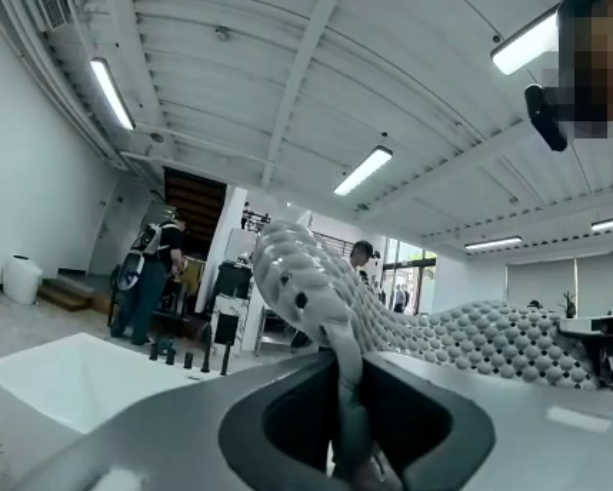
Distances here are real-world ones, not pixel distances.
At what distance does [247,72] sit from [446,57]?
2727 mm

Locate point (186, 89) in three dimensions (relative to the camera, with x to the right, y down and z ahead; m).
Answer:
(-2.157, -2.625, 3.121)

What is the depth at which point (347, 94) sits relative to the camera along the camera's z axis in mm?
2683

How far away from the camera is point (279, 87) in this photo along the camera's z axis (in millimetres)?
2884

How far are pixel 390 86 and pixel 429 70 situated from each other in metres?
0.559

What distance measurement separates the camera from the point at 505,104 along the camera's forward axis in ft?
6.202

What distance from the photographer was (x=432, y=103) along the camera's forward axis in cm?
238.6

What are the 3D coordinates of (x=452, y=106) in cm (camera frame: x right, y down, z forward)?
(197.1, -203.3, 230.0)

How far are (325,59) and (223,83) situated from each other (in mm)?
1678

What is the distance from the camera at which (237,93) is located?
10.201 feet

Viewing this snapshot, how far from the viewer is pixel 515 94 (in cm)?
169.4

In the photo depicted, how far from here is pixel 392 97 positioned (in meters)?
2.544

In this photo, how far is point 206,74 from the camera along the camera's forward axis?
2.881m

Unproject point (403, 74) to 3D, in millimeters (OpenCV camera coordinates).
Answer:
(1160, -2265, 2193)

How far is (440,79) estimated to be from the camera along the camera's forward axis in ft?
6.683
